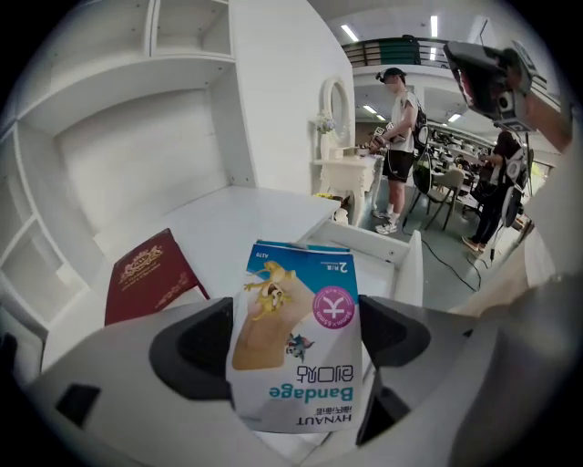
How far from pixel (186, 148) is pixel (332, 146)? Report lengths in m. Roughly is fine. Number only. 1.13
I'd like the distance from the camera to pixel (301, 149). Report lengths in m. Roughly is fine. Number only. 1.01
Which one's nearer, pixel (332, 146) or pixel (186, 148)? pixel (186, 148)
